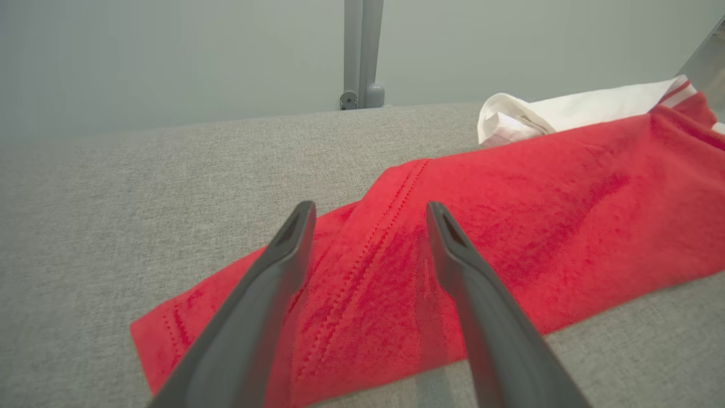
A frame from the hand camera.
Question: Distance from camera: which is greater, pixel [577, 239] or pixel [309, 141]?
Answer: Pixel [309, 141] is further away.

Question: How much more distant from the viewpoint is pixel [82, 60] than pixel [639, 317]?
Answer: Close to 26.2 centimetres.

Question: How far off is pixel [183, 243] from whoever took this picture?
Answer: It's 14.0 centimetres away.

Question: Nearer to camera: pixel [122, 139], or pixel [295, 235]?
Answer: Pixel [295, 235], I think.

